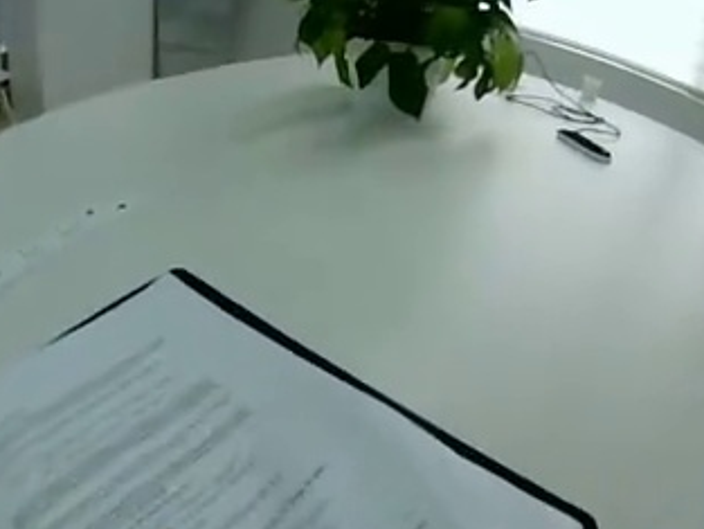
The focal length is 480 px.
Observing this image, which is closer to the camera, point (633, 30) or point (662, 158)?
point (662, 158)

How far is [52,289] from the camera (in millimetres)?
315

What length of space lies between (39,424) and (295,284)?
194mm

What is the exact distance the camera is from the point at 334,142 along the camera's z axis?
1.981ft

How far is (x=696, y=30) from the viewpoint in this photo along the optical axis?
152.3cm

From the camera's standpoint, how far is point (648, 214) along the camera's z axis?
1.790 feet

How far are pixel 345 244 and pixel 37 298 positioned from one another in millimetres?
251

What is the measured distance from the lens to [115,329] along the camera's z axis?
0.888 feet

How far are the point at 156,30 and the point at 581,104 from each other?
9.929 feet

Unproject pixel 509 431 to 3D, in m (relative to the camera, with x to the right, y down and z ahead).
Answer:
(0.085, 0.088, 0.234)

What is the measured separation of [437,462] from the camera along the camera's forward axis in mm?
200

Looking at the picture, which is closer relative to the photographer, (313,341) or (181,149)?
(313,341)

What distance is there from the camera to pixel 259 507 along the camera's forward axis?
0.178 m

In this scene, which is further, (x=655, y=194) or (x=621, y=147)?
(x=621, y=147)

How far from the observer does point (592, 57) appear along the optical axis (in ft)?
5.996

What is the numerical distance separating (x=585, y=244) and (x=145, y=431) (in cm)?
42.0

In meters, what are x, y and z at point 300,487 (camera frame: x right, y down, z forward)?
(-0.024, 0.095, 0.188)

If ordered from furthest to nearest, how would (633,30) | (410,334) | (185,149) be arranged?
(633,30) > (185,149) > (410,334)

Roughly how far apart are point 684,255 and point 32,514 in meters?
0.629

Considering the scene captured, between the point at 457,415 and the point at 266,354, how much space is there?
0.111 metres

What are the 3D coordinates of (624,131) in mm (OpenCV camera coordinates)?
(658, -365, 1020)

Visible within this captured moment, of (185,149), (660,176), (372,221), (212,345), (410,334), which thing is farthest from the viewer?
(660,176)

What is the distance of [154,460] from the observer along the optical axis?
194 millimetres
